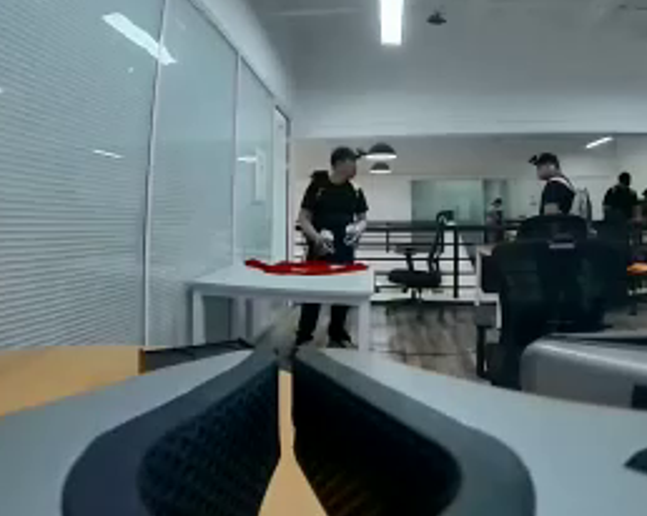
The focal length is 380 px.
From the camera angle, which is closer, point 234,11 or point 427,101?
point 234,11

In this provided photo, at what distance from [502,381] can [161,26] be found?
219.4 cm

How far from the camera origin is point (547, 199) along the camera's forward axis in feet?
10.336

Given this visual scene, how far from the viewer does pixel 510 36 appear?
13.610 feet

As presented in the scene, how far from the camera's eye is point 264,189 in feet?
11.509

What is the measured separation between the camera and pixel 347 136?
15.555 feet

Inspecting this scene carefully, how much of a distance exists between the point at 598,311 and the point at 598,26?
4857 mm

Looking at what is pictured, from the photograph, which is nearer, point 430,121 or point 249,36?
point 249,36

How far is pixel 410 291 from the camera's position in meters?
4.584

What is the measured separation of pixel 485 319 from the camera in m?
1.744

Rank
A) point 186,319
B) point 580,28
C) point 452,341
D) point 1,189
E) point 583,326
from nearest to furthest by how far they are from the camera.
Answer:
1. point 1,189
2. point 583,326
3. point 186,319
4. point 452,341
5. point 580,28

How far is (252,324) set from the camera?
3.254 metres

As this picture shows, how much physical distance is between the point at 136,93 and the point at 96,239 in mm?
650

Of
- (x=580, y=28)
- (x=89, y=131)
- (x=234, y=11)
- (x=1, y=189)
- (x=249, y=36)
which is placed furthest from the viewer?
(x=580, y=28)

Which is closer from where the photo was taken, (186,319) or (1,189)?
(1,189)

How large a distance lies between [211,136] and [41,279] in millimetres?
1477

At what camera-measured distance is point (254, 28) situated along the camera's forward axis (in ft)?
9.358

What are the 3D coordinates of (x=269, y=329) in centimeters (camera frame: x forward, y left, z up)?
(371.2, 51.2, -70.2)

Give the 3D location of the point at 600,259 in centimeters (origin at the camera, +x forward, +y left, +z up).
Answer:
(130.6, -103.8, -4.7)

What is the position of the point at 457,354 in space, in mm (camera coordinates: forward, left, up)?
(3030, -1059, -784)

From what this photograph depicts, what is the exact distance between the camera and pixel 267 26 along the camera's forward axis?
126.06 inches

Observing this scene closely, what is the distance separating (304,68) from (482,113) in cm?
240.0

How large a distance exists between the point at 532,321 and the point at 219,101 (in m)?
2.134
